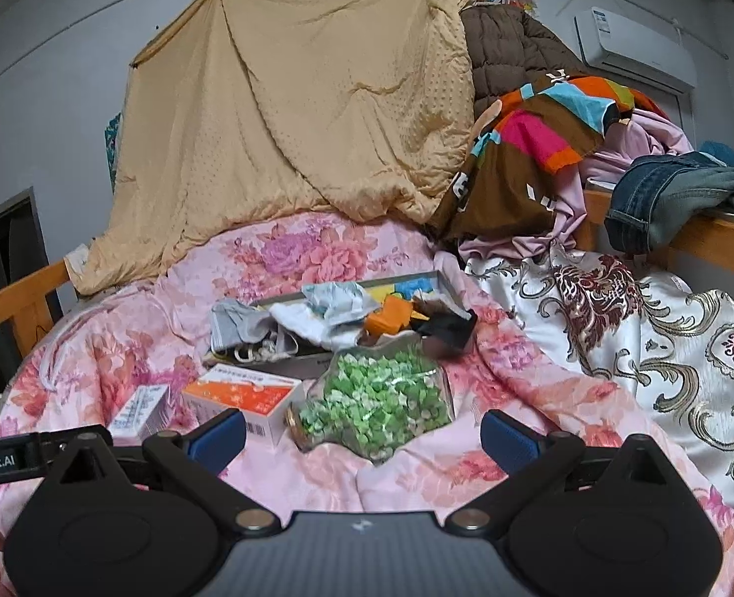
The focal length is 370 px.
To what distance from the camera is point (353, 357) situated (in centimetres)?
40.8

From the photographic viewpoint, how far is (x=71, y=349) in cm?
36.9

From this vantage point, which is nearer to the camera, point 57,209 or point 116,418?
point 116,418

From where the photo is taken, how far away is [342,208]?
847mm

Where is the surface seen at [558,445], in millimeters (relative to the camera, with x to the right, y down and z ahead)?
(49, 36, 79)

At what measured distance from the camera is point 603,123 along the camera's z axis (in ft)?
1.643

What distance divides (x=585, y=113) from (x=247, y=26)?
113.4 cm

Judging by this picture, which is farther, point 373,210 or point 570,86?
point 373,210

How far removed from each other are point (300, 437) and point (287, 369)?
119 mm

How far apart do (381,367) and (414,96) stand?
0.836 meters

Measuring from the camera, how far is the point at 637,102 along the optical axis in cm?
57.3

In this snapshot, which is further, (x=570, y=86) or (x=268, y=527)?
(x=570, y=86)

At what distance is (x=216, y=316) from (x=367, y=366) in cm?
24.6

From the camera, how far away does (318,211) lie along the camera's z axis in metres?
0.887

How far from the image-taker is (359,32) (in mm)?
1023

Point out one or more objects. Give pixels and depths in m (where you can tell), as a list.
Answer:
- orange-white carton (240,401)
- wooden rail (706,237)
- small white carton (143,413): 0.356 m
- tan quilt (285,108): 1.001 m
- shallow grey box (309,363): 0.446 m

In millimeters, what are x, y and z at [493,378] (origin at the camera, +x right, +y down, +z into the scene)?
(151, 93, 414)

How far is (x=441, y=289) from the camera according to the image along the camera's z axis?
0.639m
